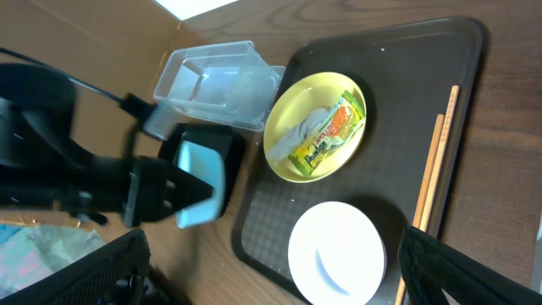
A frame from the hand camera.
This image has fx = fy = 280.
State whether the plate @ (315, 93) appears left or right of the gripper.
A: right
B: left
A: right
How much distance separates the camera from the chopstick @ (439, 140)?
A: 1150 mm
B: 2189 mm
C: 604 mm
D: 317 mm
D: 317 mm
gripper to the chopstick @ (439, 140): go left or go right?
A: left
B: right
B: right
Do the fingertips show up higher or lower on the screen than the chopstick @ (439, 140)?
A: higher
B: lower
B: lower
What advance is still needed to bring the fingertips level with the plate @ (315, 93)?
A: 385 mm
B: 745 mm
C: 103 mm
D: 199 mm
A: 385 mm
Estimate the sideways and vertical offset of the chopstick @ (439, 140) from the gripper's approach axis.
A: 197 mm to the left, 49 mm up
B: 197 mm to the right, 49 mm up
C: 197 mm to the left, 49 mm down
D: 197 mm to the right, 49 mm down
D: 197 mm to the right, 49 mm down
